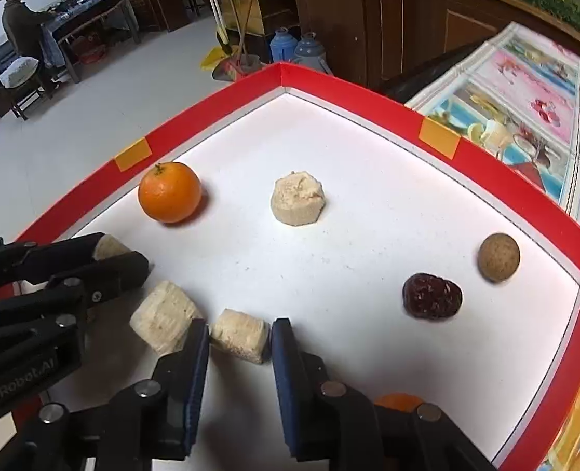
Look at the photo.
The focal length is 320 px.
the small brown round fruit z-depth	12 cm.
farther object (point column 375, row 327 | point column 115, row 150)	Point column 115, row 150.
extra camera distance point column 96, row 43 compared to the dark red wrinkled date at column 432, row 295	262 cm.
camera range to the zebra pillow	Not in frame.
